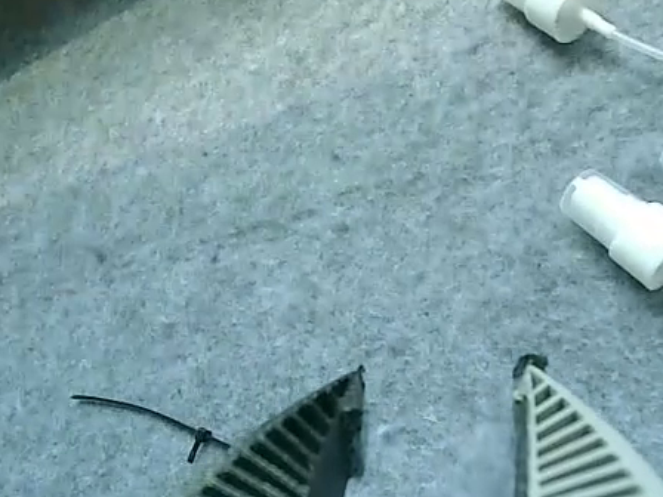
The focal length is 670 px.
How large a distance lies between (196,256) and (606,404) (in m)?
0.175

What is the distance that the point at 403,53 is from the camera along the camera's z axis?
0.270m

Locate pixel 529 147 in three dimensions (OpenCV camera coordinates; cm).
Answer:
(6.9, -3.6, 23.3)

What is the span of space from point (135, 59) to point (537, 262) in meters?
0.231

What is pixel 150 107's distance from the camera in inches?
13.03

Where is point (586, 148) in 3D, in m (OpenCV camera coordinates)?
(0.086, -0.034, 0.223)

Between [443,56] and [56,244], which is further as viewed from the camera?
[56,244]

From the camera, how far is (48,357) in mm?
312

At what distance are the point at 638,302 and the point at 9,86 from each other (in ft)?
1.138

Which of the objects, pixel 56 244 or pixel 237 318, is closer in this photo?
pixel 237 318

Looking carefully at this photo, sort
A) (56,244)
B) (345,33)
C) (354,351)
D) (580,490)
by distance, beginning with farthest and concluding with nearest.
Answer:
(56,244)
(345,33)
(354,351)
(580,490)

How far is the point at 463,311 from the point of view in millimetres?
225

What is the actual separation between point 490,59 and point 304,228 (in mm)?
95

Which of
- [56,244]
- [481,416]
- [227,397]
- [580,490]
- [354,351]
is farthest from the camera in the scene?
[56,244]

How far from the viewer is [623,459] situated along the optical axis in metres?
0.094

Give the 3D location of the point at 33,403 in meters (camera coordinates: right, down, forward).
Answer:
(-0.133, 0.070, 0.308)

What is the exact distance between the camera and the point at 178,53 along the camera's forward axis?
33.3 cm

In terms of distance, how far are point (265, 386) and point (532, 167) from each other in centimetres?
12.7

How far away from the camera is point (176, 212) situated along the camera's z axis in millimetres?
303

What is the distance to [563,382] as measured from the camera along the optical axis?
204mm

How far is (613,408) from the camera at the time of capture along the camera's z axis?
195 mm

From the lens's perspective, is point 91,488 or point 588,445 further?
point 91,488

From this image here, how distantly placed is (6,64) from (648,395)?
0.374 m
